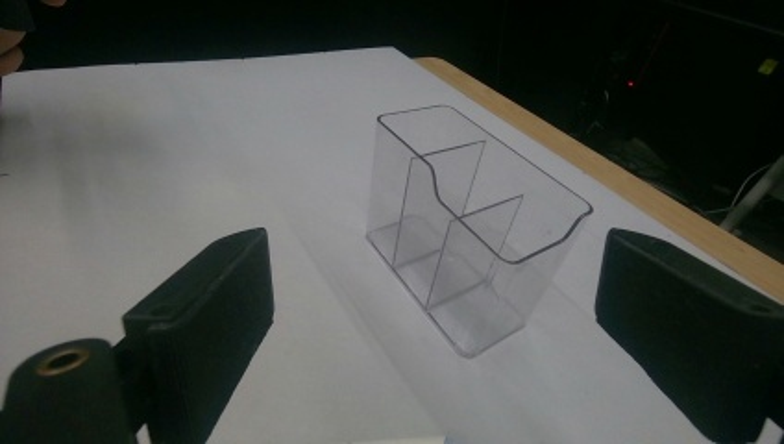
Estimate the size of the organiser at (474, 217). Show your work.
True size ≈ 13.3 cm
Edges: (372, 172), (544, 292)
Size in pixels = √((544 - 372)² + (292 - 172)²) = 210 px
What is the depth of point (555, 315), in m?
0.284
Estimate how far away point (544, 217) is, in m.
0.239
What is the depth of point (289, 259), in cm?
28.9
